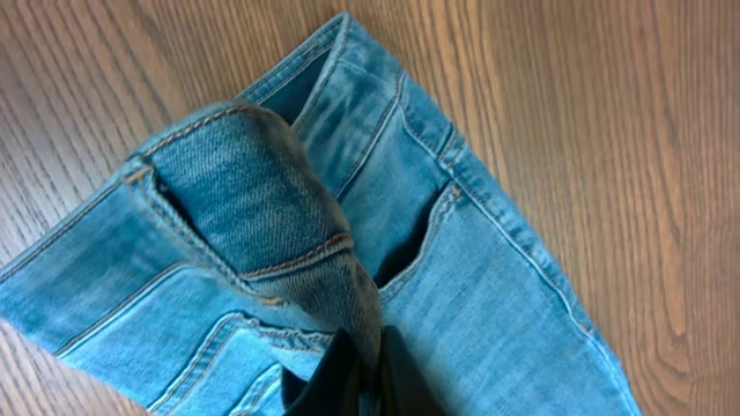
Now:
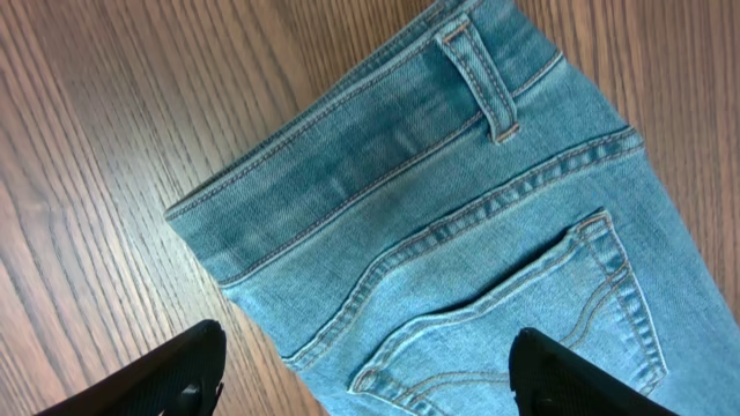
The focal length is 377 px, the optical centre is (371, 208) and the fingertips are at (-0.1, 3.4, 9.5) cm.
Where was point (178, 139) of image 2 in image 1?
[39, 167]
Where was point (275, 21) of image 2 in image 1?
[148, 46]
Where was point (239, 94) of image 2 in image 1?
[111, 119]
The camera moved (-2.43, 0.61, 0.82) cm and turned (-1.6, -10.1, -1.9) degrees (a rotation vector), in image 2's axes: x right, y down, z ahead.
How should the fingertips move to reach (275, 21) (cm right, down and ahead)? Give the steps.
Match in image 1: (148, 46)
Lens distortion: small
Without the rotation = (148, 46) rotated by (1.6, 10.1, 1.9) degrees = (233, 41)
Disparity in x = 233 - 275 = -42 px
Pixels from centre = 233 - 371 = -138 px
Depth = (focal length * move right - pixels from centre * move ahead) / disparity = (377 * (-2.43) - (-138) * 0.82) / (-42) = (-916.11 - (-113.16)) / (-42) = -802.95 / (-42) = 19.1 cm
Right of the camera = (x - centre x) * depth / focal length = (275 - 371) * 19.1 / 377 = -4.9 cm
Down from the camera = (y - centre y) * depth / focal length = (21 - 208) * 19.1 / 377 = -9.5 cm
Offset = (right, down, depth) - fingertips = (-4.9, -9.5, 19.1) - (-0.1, 3.4, 9.5) = (-4.8, -12.9, 9.6) cm
Would the fingertips close on that exact spot? no
